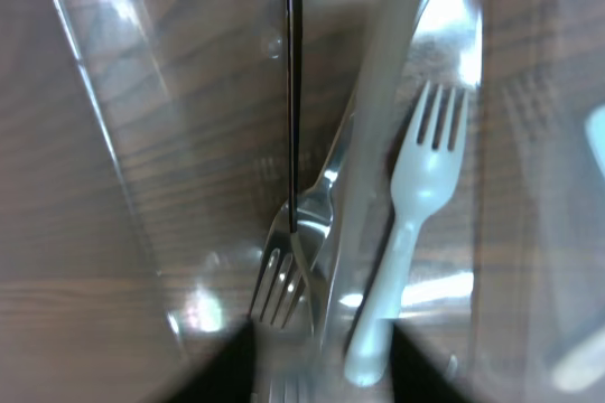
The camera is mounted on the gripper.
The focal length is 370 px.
> Working left-to-right across the frame, which of the silvery fork at (299, 241) and the pale plastic fork at (412, 214) gets handled last, the silvery fork at (299, 241) or the pale plastic fork at (412, 214)?
the pale plastic fork
> Which direction, right or left, must x grow across the image so that the silvery fork at (299, 241) gets a smaller x than the pale plastic fork at (412, 214)?
right
